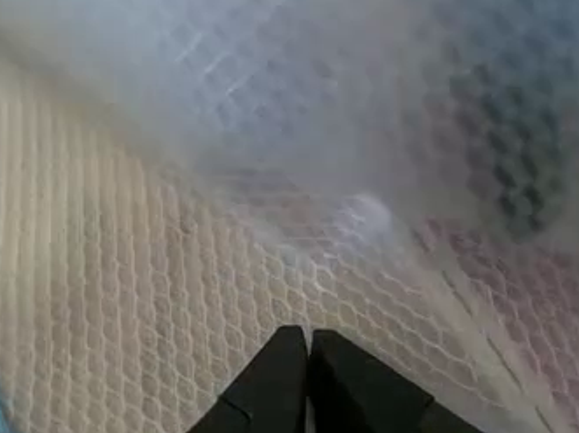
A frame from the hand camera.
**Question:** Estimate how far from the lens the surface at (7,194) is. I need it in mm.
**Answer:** 118 mm

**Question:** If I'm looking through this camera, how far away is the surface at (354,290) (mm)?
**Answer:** 113 mm

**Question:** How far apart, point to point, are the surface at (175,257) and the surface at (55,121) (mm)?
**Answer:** 46 mm

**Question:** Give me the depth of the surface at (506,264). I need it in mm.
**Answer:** 115 mm

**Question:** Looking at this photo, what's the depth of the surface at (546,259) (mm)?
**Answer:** 117 mm

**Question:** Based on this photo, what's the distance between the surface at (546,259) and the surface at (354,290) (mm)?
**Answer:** 40 mm

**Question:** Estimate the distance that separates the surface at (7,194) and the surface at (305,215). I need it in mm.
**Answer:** 64 mm

